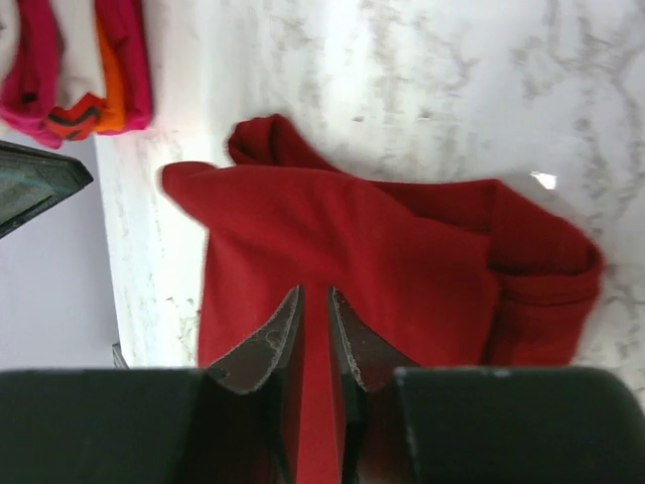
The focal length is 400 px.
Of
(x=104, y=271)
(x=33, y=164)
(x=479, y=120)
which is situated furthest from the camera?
(x=104, y=271)

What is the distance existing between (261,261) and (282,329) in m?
0.103

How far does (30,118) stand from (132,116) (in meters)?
0.082

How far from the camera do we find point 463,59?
14.4 cm

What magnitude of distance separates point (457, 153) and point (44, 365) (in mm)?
867

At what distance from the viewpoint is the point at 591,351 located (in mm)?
130

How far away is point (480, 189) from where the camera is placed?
0.141 m

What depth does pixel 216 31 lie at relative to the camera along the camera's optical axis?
0.273 m

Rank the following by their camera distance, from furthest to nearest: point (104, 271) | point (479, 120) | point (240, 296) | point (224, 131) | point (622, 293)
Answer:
point (104, 271) → point (224, 131) → point (240, 296) → point (479, 120) → point (622, 293)

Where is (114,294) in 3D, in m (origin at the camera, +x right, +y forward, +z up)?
(-0.372, 0.705, -0.093)

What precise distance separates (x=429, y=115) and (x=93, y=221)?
701 millimetres

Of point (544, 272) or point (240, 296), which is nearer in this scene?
point (544, 272)

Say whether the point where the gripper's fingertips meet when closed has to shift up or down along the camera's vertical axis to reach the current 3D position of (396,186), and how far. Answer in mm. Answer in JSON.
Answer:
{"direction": "up", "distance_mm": 45}

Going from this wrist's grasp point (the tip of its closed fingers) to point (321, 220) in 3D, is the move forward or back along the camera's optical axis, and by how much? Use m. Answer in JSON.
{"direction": "forward", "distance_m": 0.031}

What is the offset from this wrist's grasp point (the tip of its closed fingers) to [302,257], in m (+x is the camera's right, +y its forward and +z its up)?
(-0.007, 0.039, 0.014)

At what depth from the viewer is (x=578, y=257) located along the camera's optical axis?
4.73 inches

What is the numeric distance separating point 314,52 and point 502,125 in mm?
109

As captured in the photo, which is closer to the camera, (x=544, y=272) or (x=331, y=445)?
(x=544, y=272)

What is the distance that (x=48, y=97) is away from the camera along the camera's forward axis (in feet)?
1.056

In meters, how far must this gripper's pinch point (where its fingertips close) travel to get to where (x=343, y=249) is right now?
0.035

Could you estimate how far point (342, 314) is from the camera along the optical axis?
0.369ft

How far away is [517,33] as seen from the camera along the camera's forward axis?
129 mm

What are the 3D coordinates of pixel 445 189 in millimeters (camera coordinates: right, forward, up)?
(48, 151, 21)

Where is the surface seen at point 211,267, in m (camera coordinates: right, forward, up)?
(-0.070, 0.251, -0.016)

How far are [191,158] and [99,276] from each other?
525 mm

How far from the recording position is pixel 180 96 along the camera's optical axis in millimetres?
336
